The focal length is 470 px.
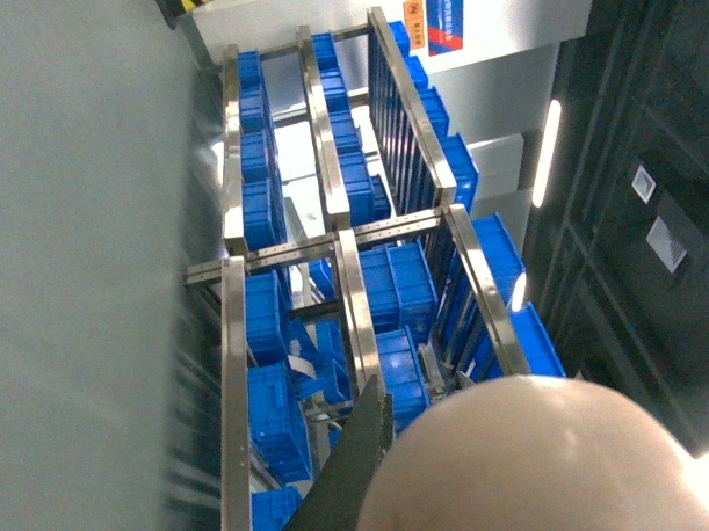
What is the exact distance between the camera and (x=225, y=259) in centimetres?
227.1

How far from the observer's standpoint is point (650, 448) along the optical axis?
0.228 ft

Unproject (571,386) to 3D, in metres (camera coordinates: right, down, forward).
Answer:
(0.040, 0.023, 0.085)

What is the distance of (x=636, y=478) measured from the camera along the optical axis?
0.213ft

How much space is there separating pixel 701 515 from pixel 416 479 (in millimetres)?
40

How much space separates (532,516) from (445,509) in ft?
0.042

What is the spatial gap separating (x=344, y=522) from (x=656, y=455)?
5.0 cm

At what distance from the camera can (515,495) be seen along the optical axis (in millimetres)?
66

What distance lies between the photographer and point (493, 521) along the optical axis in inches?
2.57

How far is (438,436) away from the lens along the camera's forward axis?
3.22 inches

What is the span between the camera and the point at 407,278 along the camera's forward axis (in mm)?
2109

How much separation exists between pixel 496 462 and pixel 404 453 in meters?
0.017

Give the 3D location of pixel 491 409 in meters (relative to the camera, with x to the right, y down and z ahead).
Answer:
(0.025, 0.026, 0.082)

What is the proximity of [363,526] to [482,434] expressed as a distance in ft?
0.082

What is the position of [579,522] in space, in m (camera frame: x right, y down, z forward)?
(0.031, 0.036, 0.062)

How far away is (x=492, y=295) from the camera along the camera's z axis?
6.356ft

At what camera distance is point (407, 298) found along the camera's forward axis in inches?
80.17
